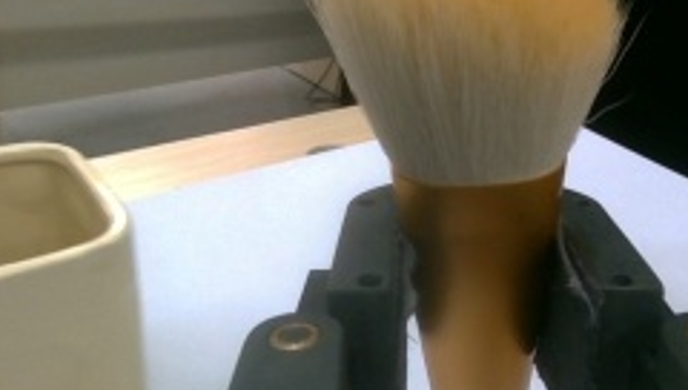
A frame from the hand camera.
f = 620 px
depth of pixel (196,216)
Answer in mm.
421 mm.
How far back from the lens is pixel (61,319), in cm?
21.4 cm.
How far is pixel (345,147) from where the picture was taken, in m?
0.529 m.
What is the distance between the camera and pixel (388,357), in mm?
76 mm.
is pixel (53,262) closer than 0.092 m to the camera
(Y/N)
N.
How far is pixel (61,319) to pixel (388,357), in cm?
17.0 cm.
